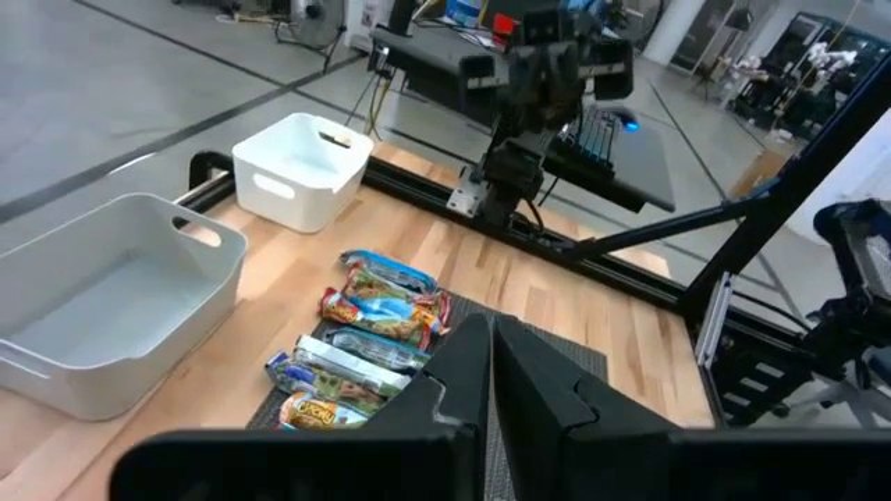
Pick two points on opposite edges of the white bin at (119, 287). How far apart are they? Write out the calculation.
Real size ≈ 21.6 cm
Opposite edges: (63, 410), (152, 195)
Size in pixels = sqrt((152 - 63)^2 + (410 - 195)^2) = 233 px
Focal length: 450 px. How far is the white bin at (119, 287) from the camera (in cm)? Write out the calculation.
Depth = focal length * real size / size in pixels = 450 * 21.6 / 233 = 41.7 cm
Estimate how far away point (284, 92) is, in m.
2.941
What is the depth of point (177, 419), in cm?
38.0
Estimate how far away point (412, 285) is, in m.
0.577
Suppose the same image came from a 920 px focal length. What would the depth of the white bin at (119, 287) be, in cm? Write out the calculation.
Depth = focal length * real size / size in pixels = 920 * 21.6 / 233 = 85.3 cm
